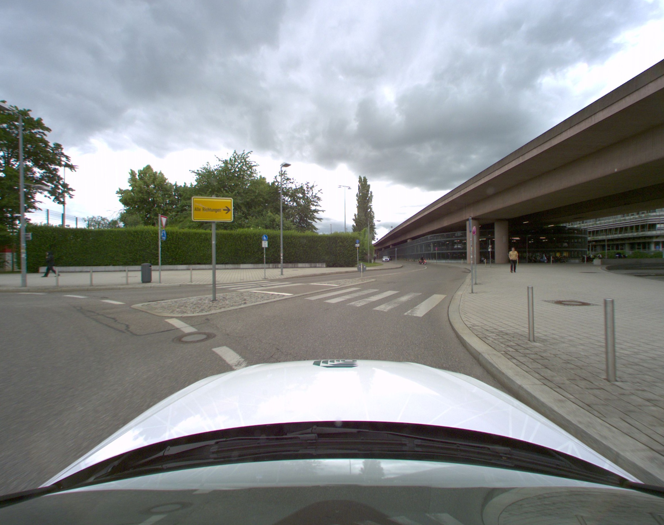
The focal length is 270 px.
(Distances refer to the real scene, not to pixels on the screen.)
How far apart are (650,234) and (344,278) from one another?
83260mm

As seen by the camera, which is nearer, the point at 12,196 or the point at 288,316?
the point at 288,316

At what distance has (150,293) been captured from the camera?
11670 millimetres

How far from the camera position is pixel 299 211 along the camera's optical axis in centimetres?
3184

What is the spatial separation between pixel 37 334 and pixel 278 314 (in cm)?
472

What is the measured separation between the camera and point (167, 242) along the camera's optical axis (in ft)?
83.2

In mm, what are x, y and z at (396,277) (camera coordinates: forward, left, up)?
(18157, -4317, -1016)

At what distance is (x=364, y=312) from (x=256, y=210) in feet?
91.2

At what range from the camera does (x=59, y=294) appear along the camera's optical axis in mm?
11533

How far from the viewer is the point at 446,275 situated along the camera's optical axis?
1983 centimetres

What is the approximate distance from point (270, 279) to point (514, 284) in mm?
13665

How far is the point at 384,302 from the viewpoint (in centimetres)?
881

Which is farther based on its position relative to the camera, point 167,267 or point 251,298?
point 167,267

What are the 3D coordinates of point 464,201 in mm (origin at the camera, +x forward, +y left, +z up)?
(43940, -21776, 9957)

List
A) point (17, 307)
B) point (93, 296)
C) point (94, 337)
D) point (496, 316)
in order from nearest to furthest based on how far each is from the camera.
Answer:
point (94, 337), point (496, 316), point (17, 307), point (93, 296)

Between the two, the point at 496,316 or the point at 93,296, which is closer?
the point at 496,316

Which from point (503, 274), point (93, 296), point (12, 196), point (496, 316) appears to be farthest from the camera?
point (12, 196)

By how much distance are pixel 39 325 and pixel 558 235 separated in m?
65.9

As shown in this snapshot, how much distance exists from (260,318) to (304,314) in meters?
1.13

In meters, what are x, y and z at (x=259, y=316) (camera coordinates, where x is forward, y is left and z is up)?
(6.87, 1.85, -1.37)

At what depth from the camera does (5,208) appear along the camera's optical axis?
71.8ft

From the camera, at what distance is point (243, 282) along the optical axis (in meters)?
16.5

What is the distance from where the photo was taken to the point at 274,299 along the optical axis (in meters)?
9.44
